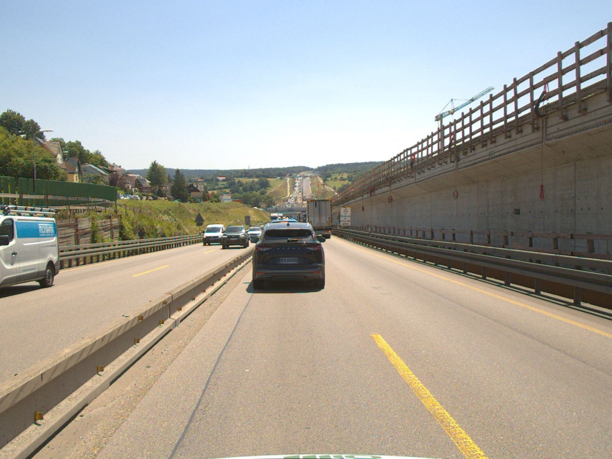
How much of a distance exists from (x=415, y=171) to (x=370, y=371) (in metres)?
34.0

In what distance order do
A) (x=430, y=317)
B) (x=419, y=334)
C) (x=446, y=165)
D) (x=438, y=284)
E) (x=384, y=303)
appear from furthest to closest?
(x=446, y=165), (x=438, y=284), (x=384, y=303), (x=430, y=317), (x=419, y=334)

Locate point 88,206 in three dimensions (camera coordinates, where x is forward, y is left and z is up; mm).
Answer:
(38367, 13537, 1368)

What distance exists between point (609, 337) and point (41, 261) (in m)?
14.0

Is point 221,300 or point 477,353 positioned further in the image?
point 221,300

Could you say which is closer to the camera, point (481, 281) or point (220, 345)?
point (220, 345)

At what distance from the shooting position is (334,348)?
7888 mm

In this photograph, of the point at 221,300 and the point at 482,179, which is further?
the point at 482,179

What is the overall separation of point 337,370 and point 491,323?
13.5ft

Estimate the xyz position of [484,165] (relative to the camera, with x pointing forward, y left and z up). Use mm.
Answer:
(26184, -7544, 2561)

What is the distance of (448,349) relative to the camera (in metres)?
7.77

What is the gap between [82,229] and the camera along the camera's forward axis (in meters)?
32.2

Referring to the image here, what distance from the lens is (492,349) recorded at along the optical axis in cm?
785

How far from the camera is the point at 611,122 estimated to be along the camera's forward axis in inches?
614

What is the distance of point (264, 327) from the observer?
30.9 feet

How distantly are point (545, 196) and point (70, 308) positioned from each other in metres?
16.7

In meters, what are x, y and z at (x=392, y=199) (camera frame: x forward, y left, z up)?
(49.18, -6.88, 2.26)

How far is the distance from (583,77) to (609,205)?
3.63 meters

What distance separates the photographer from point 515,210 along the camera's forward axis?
82.3 ft

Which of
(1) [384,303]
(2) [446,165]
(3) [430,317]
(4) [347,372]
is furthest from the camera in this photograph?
(2) [446,165]

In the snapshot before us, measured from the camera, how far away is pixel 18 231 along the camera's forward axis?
16168 mm

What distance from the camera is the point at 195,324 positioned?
985 cm

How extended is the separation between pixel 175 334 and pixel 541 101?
49.2ft
